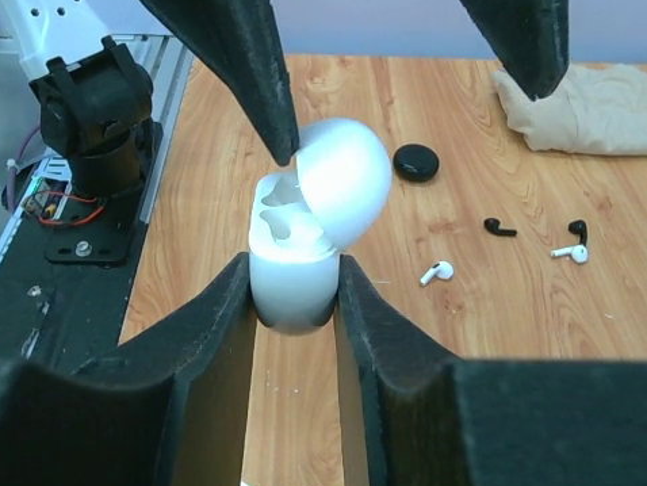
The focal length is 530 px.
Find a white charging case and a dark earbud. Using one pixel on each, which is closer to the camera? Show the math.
White charging case: pixel (313, 211), depth ≈ 11.4 cm
Dark earbud: pixel (493, 225), depth ≈ 51.1 cm
Comparison: 11.4 < 51.1
Closer: white charging case
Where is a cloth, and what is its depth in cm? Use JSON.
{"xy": [611, 110], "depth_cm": 63.1}
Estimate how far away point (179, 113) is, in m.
0.627
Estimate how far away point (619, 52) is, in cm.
77.9
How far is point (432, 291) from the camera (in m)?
0.461
